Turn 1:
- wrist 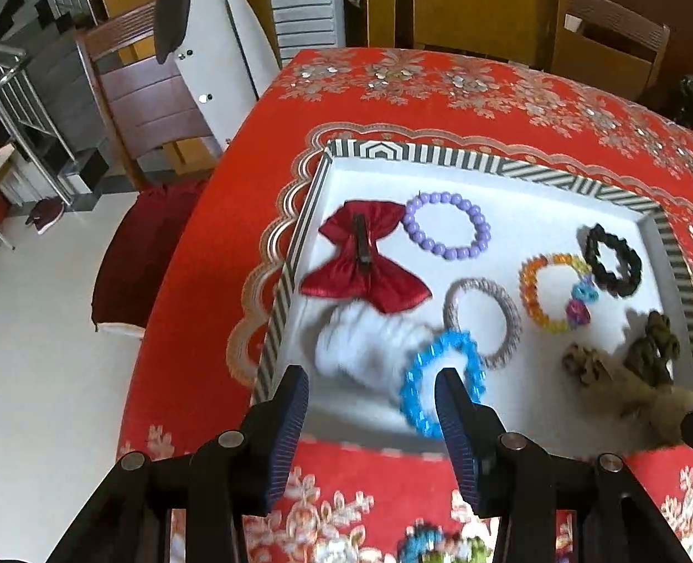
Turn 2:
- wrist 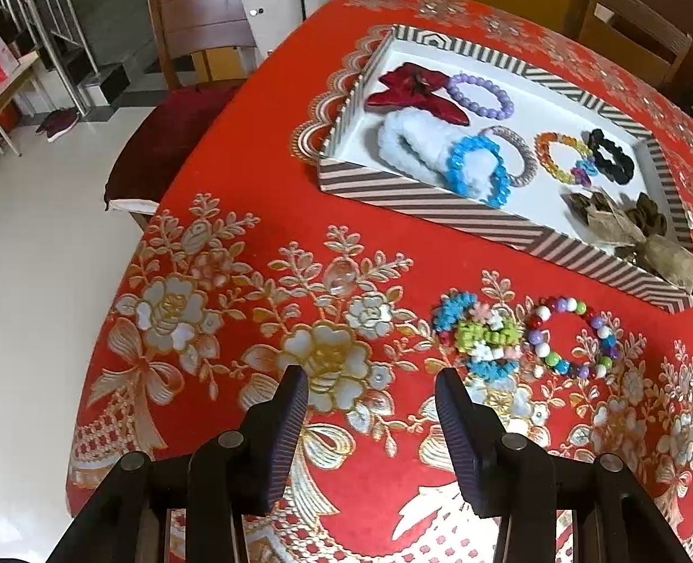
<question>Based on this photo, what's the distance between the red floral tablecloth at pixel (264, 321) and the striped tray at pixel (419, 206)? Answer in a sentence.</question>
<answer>Between the red floral tablecloth at pixel (264, 321) and the striped tray at pixel (419, 206), the distance is 0.116 metres.</answer>
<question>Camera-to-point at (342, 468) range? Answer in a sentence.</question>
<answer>The point at (342, 468) has a depth from the camera of 0.160 metres.</answer>
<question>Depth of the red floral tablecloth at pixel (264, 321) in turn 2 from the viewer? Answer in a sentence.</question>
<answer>Relative to the camera, the red floral tablecloth at pixel (264, 321) in turn 2 sits at a depth of 0.190 metres.</answer>
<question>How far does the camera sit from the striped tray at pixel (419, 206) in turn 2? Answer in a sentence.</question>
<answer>The depth at the striped tray at pixel (419, 206) in turn 2 is 0.205 metres.</answer>
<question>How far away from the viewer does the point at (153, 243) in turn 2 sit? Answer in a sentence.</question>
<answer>Measured from the camera, the point at (153, 243) in turn 2 is 0.209 metres away.</answer>
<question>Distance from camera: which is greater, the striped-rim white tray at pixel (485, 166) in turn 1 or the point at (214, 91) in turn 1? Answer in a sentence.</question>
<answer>Of the striped-rim white tray at pixel (485, 166) in turn 1 and the point at (214, 91) in turn 1, the one with the larger depth is the point at (214, 91) in turn 1.</answer>
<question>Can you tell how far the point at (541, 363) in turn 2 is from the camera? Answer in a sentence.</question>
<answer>In camera coordinates, the point at (541, 363) in turn 2 has a depth of 0.184 metres.</answer>
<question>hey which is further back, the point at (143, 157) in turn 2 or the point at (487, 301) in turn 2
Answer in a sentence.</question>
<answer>For the point at (143, 157) in turn 2 versus the point at (487, 301) in turn 2, the deeper object is the point at (143, 157) in turn 2.</answer>
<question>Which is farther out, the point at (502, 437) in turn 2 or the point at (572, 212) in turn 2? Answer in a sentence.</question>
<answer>Of the point at (502, 437) in turn 2 and the point at (572, 212) in turn 2, the more remote from the camera is the point at (572, 212) in turn 2.</answer>
